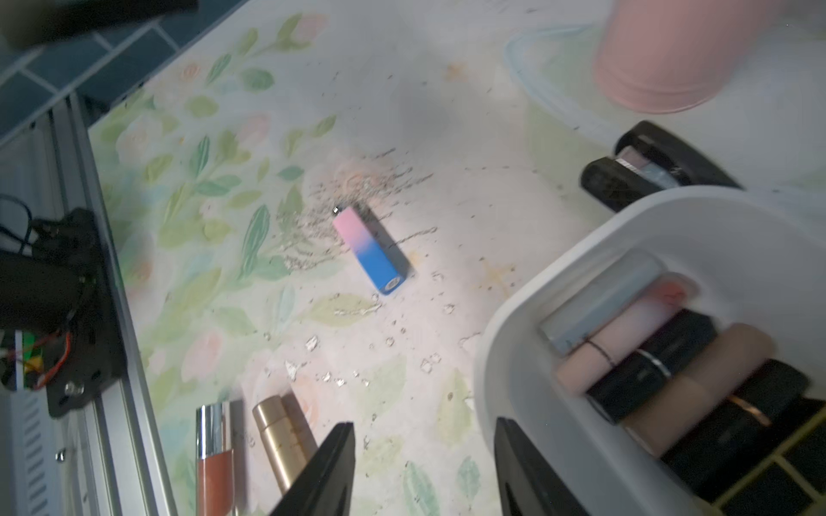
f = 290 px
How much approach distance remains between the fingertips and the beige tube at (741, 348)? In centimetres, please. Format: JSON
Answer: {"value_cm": 5.5}
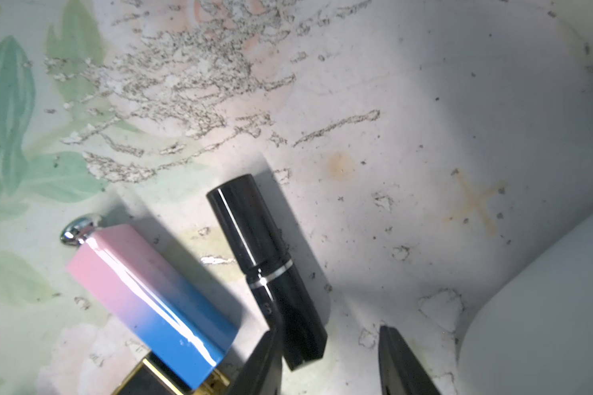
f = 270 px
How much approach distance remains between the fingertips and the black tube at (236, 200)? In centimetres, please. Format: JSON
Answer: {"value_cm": 3.0}
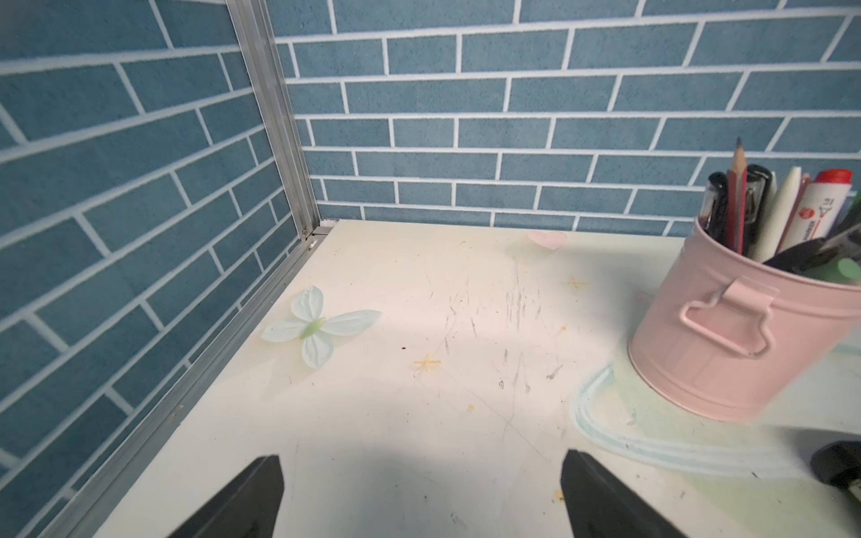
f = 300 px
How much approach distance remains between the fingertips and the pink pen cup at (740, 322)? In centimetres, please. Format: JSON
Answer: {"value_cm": 8.7}
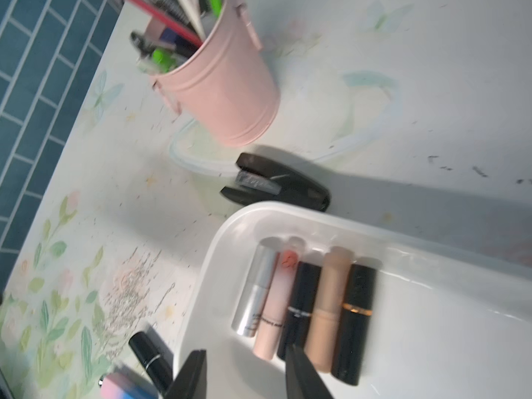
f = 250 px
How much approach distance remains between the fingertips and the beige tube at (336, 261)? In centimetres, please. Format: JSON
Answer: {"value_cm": 9.8}
